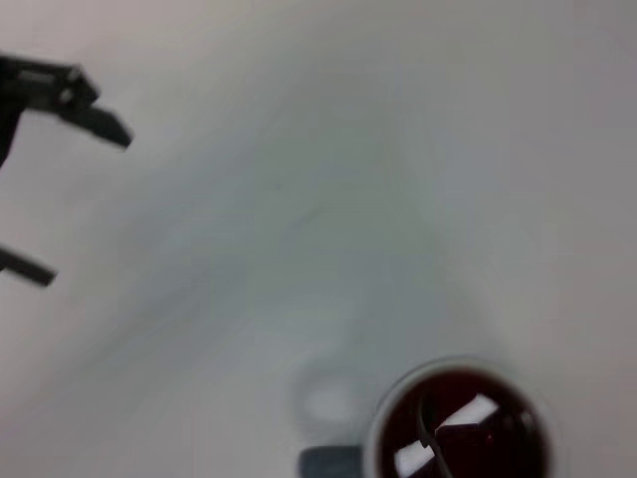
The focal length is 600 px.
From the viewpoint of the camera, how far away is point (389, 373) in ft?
1.132

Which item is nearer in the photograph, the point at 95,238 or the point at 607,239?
the point at 607,239

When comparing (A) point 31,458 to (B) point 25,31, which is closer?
(A) point 31,458

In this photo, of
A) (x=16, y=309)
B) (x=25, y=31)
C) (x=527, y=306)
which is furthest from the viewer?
(x=25, y=31)

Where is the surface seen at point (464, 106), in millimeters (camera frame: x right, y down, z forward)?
(89, -86, 389)

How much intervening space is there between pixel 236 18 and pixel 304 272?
203 millimetres

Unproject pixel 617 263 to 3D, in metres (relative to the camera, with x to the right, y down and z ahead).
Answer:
(0.164, 0.013, 0.342)

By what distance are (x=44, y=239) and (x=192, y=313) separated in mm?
123

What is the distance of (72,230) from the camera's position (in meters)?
0.413

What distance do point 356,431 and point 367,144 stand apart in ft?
0.585

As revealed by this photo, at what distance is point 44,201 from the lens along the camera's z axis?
0.424 metres

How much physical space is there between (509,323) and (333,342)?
101mm

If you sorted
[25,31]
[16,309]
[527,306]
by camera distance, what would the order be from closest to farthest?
[527,306] < [16,309] < [25,31]

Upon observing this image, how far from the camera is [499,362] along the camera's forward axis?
336mm

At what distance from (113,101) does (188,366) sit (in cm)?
20.5

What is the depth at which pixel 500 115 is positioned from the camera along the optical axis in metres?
0.382

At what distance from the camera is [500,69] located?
1.287 ft

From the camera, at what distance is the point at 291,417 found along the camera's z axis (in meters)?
0.347

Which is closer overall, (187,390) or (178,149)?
(187,390)

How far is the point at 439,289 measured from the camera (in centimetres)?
35.5

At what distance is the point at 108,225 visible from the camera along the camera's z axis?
0.409 meters

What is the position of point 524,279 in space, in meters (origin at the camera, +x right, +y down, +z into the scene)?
(0.114, 0.022, 0.348)
